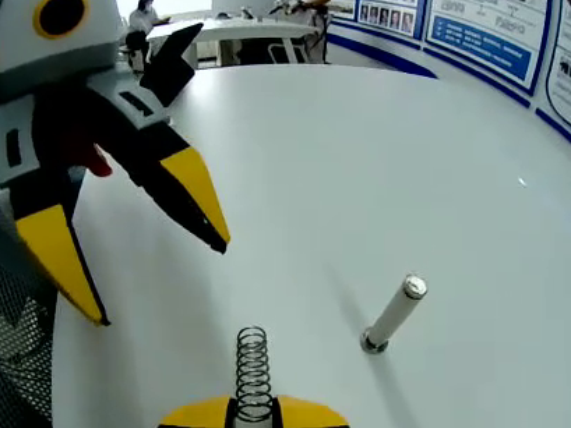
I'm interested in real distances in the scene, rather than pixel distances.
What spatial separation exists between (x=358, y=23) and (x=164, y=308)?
13.102 feet

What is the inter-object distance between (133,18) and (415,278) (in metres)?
4.21

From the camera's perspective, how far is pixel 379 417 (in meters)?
0.12

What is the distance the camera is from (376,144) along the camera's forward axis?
34.6cm

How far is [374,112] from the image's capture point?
44.0 cm

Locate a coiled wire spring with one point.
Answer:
(253, 372)

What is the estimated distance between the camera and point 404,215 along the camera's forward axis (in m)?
0.25

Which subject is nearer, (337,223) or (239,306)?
(239,306)

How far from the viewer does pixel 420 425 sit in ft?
0.38

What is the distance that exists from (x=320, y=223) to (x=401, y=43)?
3.22 m

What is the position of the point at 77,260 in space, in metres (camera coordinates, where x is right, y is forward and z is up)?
(-0.070, 0.081, -0.013)

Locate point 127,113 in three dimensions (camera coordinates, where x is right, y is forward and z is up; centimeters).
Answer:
(-7.6, 12.7, 5.3)

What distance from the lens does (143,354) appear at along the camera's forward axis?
5.35 inches

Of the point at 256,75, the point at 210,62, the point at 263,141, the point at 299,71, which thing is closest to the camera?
the point at 263,141

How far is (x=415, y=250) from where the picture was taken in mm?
216

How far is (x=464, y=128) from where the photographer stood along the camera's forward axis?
46.7 cm

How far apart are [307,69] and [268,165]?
462 millimetres

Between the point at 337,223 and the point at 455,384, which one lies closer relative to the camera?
the point at 455,384
